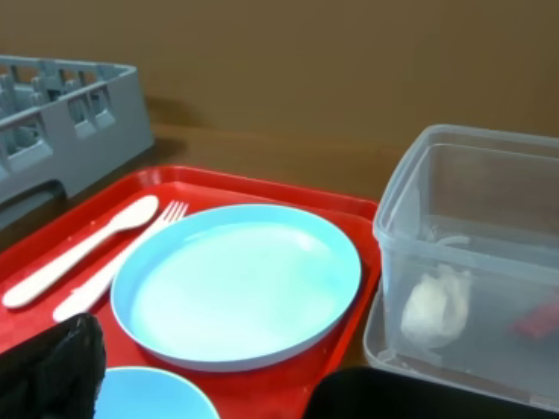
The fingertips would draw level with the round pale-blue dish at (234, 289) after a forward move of 23.0 centimeters.
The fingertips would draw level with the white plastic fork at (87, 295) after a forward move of 21.8 centimeters.
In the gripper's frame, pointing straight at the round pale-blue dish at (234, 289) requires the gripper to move down.
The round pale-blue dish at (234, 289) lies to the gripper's left.
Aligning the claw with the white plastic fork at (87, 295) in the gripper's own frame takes 19.1 centimeters to the left and 17.5 centimeters down.
